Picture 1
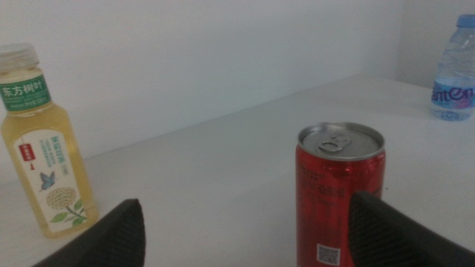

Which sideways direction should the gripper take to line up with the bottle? Left.
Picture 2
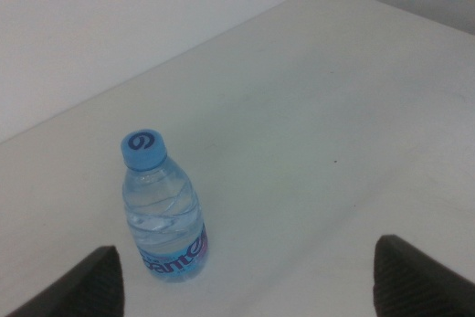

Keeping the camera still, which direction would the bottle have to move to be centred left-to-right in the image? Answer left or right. Right.
